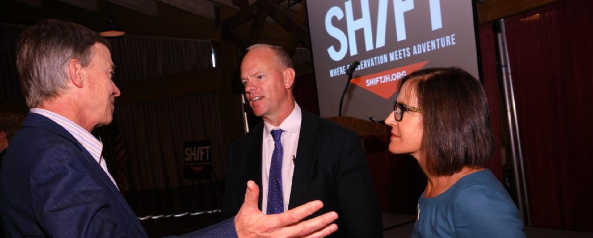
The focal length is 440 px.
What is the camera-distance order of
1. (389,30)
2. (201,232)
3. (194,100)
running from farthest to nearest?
(194,100)
(389,30)
(201,232)

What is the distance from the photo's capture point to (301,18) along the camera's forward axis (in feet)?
21.1

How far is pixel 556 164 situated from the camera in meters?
4.82

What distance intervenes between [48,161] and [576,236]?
5.11 meters

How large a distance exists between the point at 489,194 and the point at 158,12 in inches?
362

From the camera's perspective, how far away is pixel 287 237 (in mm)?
1127

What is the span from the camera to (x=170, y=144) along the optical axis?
11.2 meters

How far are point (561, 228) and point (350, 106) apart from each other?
9.16 ft

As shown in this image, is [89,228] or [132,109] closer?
[89,228]

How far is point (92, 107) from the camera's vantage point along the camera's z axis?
4.45 feet

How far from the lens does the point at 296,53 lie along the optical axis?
34.9ft

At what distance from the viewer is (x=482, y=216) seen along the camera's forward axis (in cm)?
133

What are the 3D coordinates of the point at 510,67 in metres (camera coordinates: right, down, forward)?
(2.49, -0.60, 5.07)

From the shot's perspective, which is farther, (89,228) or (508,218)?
(508,218)

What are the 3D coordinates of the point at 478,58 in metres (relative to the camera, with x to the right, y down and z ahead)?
(1.37, -0.46, 3.28)

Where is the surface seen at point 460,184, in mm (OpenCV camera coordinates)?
(555, 223, 1479)

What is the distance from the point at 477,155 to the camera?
1.54 meters

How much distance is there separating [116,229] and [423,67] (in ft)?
10.0

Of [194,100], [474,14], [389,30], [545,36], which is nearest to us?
[474,14]

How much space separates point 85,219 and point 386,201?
619cm

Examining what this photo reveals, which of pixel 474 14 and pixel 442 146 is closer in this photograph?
pixel 442 146

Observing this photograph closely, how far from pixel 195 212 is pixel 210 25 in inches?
170

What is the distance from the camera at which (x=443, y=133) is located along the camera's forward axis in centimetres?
155
